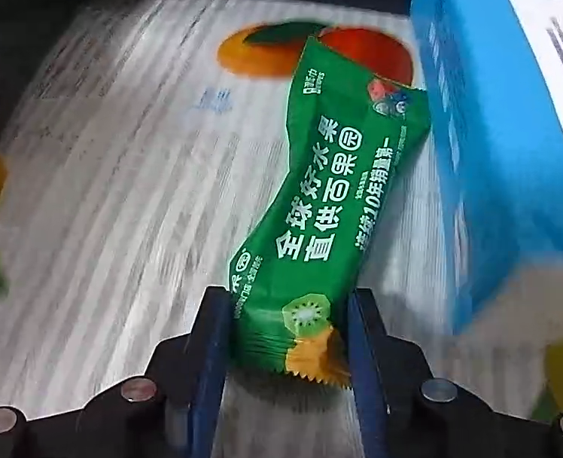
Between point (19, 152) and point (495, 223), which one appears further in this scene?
point (19, 152)

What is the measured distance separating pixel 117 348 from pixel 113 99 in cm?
10.4

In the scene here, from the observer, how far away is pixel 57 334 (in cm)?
12.6

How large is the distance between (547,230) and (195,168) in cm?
11.5

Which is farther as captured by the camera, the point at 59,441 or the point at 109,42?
the point at 109,42

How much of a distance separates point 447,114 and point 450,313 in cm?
6.0

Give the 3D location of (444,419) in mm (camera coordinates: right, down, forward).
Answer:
(27, 33, 71)

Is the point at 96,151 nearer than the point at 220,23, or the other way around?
the point at 96,151

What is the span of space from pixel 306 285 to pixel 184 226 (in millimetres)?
49

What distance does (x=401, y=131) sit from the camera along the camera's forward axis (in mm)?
153

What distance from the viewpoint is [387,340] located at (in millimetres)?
95

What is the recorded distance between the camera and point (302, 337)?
4.29 inches

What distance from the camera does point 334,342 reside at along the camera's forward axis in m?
0.11

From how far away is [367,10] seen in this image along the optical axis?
20.5 centimetres

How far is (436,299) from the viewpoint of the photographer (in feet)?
0.43

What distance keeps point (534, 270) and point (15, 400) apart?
13.8 cm

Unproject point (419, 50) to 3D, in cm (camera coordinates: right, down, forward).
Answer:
(5.9, -7.6, 18.2)

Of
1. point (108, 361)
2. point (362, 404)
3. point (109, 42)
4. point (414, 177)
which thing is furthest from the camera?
point (109, 42)

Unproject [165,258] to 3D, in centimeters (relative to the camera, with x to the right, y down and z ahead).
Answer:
(-3.6, 0.9, 14.0)

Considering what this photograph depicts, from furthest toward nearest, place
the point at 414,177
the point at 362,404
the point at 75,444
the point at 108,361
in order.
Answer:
the point at 414,177 → the point at 108,361 → the point at 362,404 → the point at 75,444

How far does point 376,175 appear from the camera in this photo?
141 millimetres

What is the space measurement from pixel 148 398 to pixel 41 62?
0.585 feet

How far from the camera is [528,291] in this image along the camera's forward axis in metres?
0.09
